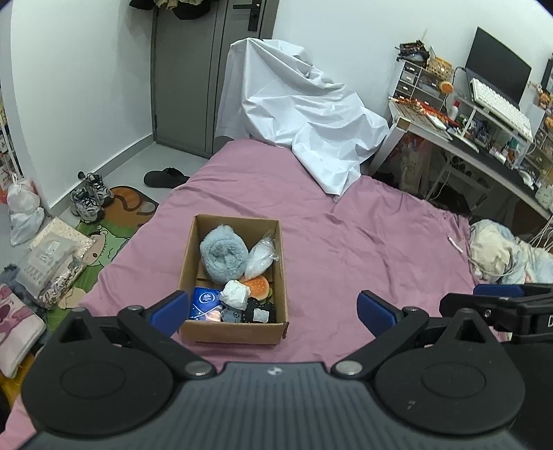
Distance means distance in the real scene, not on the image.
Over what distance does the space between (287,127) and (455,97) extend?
806 mm

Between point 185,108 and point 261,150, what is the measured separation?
3.171 ft

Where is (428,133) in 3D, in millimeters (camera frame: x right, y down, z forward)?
(499, -314, 683)

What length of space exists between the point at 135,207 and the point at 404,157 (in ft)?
4.425

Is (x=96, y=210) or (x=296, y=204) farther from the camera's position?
(x=96, y=210)

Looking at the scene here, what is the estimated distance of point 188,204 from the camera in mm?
602

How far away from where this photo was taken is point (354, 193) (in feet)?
2.395

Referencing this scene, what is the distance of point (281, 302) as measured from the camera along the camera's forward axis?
1.264ft

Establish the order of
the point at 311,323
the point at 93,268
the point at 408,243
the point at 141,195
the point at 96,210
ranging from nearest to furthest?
the point at 311,323
the point at 408,243
the point at 93,268
the point at 96,210
the point at 141,195

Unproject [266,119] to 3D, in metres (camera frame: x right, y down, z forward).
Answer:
(-0.028, -0.394, 0.852)

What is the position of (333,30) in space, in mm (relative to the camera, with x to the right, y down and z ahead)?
(273, -926, 909)

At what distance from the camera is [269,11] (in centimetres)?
92.7

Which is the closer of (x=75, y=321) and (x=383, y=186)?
(x=75, y=321)

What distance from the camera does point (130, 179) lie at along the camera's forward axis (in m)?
1.354

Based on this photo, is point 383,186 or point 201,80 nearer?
point 383,186

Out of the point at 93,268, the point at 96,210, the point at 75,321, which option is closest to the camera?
the point at 75,321

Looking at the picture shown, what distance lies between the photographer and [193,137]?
5.152ft

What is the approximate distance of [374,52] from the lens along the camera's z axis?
909 millimetres

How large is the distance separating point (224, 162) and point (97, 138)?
1037 mm

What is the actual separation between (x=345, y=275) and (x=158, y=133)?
170.1cm

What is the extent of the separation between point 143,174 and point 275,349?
1.396 meters

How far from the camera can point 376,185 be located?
774 mm

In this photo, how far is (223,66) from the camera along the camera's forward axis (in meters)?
1.192
